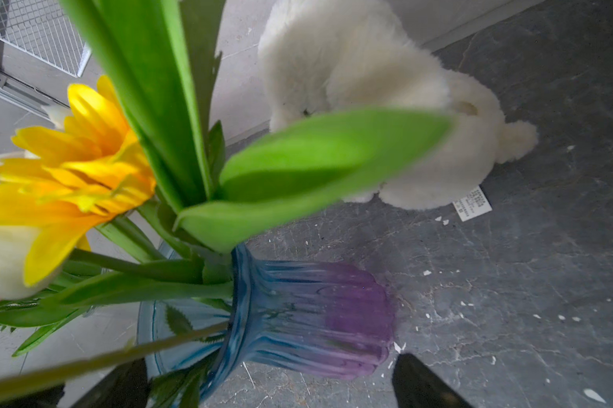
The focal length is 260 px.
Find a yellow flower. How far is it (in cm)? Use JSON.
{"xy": [74, 173], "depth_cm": 7.7}
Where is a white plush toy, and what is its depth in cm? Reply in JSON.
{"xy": [381, 79], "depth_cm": 14.4}
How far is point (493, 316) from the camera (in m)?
0.225
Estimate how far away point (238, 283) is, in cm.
12.5
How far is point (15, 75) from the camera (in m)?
0.532
